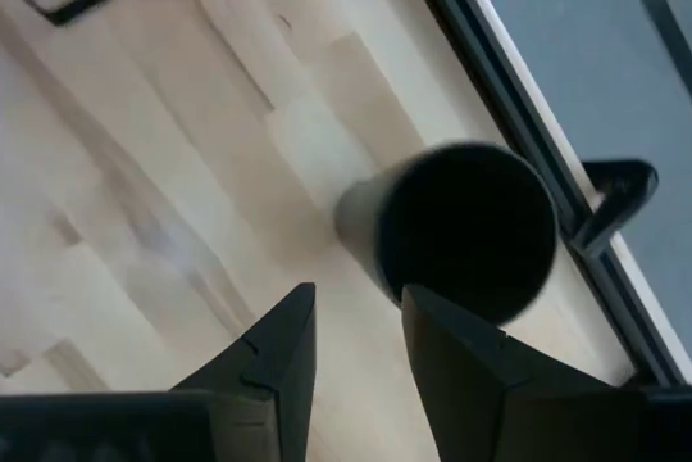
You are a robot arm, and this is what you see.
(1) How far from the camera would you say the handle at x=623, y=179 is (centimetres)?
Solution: about 29.3 cm
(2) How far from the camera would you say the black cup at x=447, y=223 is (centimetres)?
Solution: about 25.5 cm
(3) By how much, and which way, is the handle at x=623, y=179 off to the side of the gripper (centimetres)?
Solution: right by 19.7 cm
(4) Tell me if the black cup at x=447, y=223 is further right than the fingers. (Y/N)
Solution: Y
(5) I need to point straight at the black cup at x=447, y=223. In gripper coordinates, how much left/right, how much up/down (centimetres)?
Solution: right by 6.1 cm, then down by 3.1 cm
